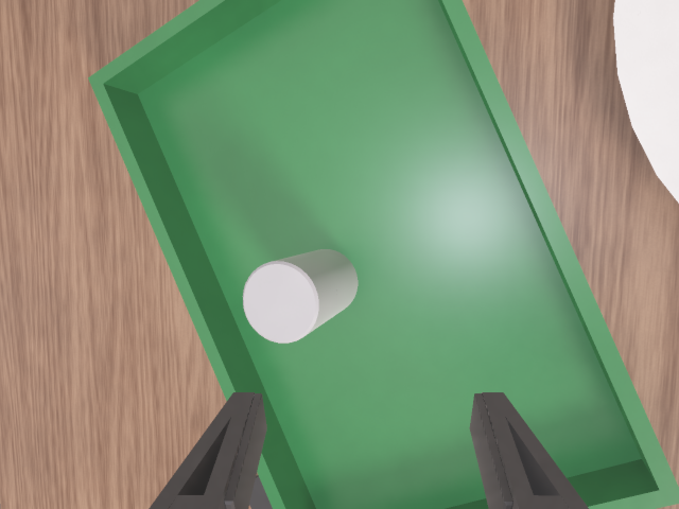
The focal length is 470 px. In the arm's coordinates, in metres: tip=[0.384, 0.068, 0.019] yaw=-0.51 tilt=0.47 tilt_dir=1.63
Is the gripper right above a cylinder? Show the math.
Cylinder: at (298, 294)
Spot straight below the gripper: (430, 311)
Error right in the image ≈ -0.042 m
Error up in the image ≈ 0.016 m
Image right, in the arm's axes = (cos(yaw), sin(yaw)) = (cos(-0.51), sin(-0.51)) = (0.873, -0.488)
Image up, in the arm's axes = (-sin(yaw), cos(yaw)) = (0.488, 0.873)
Move = error right · image right + error up · image up = -0.042 · (0.873, -0.488) + 0.016 · (0.488, 0.873) = (-0.029, 0.034) m
Goal = tip + move = (0.384, 0.068) + (-0.029, 0.034) = (0.355, 0.102) m
Length of the move = √((-0.029)² + 0.034²) = 0.045 m
Lined up (within 0.02 m)? 0.045 ≥ 0.02, so no
